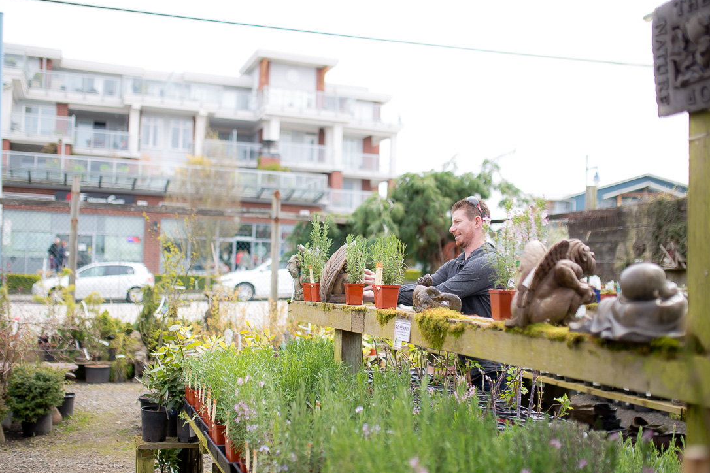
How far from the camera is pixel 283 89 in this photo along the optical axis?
88.3 feet

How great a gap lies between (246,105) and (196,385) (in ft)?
83.8

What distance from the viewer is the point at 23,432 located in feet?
16.4

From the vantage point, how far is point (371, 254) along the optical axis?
290 cm

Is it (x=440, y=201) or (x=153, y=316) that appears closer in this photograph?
(x=153, y=316)

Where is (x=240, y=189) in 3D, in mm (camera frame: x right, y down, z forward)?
(-4284, -1779, 21554)

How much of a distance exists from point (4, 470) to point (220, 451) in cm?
276

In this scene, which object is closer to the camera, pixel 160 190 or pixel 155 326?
pixel 155 326

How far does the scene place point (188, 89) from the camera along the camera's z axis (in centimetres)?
2556

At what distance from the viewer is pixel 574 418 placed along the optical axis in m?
4.42

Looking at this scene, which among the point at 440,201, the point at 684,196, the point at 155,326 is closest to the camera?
the point at 684,196

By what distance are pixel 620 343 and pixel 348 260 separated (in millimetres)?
1565

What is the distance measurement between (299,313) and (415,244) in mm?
7623

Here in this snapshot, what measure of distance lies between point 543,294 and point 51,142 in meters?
24.7

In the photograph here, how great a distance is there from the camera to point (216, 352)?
118 inches

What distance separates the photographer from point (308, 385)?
7.98ft

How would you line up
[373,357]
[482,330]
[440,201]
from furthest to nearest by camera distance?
[440,201] → [373,357] → [482,330]

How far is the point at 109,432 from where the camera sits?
510 centimetres

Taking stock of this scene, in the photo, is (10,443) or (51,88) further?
(51,88)

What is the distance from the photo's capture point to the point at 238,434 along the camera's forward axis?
7.09ft

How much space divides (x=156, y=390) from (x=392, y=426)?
10.1 feet

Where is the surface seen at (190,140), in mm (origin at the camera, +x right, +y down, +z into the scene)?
(-7468, -4379, 26055)

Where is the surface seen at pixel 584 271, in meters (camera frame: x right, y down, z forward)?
(0.65, 0.10, 1.63)
